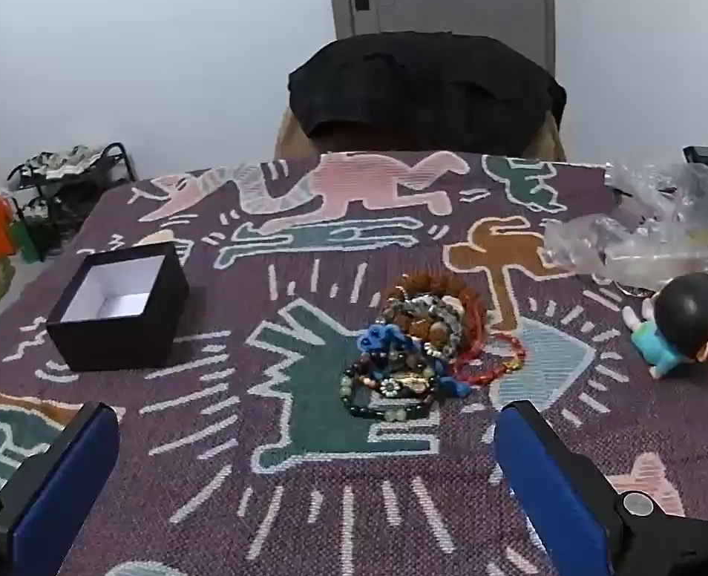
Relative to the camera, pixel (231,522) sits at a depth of 0.255 m.
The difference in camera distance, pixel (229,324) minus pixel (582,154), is -1.093 m.
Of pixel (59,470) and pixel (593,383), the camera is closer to pixel (59,470).
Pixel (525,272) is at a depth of 0.434 m.
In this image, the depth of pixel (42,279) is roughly 0.483 m.
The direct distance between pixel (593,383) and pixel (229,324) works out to 0.319 m.
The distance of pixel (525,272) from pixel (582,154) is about 1.356 m.
